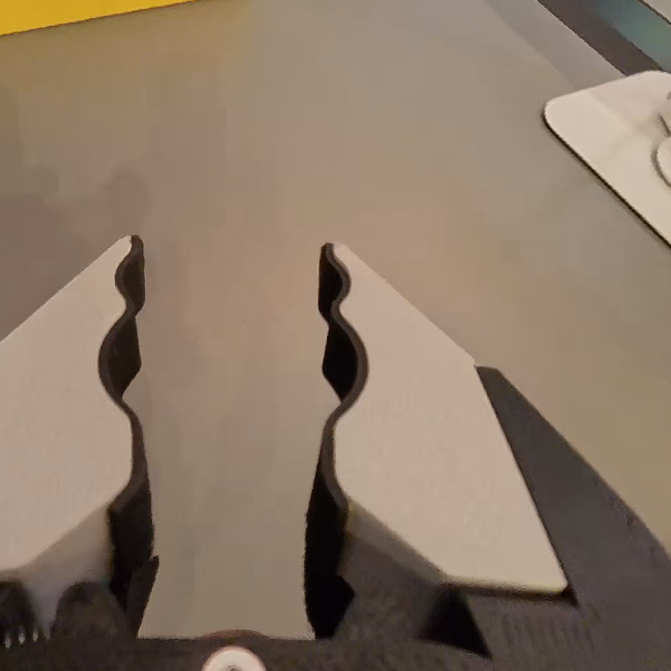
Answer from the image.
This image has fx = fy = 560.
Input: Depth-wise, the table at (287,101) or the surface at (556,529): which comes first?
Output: The surface at (556,529)
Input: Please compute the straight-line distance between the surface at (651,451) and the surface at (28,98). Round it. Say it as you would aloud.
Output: Seventeen inches
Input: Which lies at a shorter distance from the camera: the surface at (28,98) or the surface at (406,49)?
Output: The surface at (28,98)
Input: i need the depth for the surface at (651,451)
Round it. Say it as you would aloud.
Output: Fourteen inches
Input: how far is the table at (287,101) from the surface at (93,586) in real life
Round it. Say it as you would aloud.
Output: Sixteen inches
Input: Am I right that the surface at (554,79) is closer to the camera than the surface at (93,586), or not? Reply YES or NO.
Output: NO
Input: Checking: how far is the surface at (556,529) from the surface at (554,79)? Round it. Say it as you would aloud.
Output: Twenty-one inches
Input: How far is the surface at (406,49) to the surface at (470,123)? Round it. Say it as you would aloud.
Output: Four inches
